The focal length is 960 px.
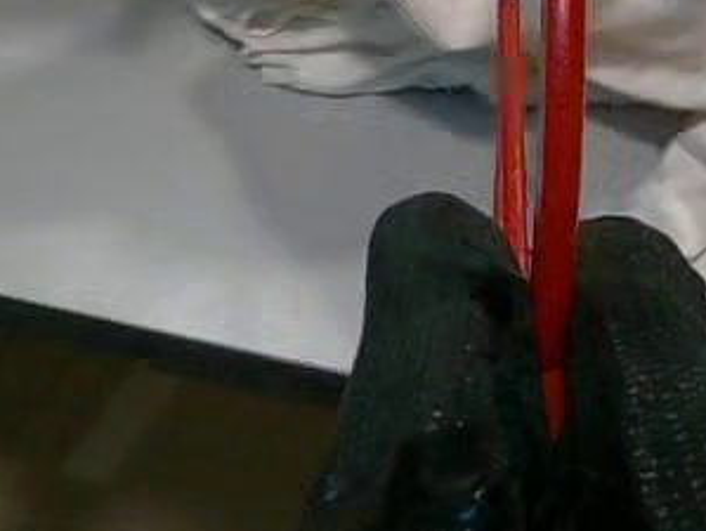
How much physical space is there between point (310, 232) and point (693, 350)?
0.235 meters

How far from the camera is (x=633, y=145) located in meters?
0.308

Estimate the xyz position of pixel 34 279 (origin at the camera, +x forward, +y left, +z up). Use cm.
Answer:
(29.8, 9.5, -0.4)

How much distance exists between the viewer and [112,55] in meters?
0.405

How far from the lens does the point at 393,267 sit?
0.080m

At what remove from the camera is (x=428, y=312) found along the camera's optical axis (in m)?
0.072

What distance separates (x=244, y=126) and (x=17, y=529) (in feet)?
2.599

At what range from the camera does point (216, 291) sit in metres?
0.286

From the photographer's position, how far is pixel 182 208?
1.042ft

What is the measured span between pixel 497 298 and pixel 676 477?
0.067 feet

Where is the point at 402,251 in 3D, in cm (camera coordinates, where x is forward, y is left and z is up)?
(8.2, -0.4, 0.1)

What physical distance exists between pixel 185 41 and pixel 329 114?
9.4cm

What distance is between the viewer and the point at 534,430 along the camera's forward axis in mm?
66

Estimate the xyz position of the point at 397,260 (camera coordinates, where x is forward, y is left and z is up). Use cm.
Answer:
(8.1, -0.4, 0.0)

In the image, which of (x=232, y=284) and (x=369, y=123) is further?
(x=369, y=123)

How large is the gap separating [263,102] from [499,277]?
295mm

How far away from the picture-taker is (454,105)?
34.4 cm

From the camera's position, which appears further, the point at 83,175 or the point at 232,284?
the point at 83,175

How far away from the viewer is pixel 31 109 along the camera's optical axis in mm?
375

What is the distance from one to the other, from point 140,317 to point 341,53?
13.6 centimetres
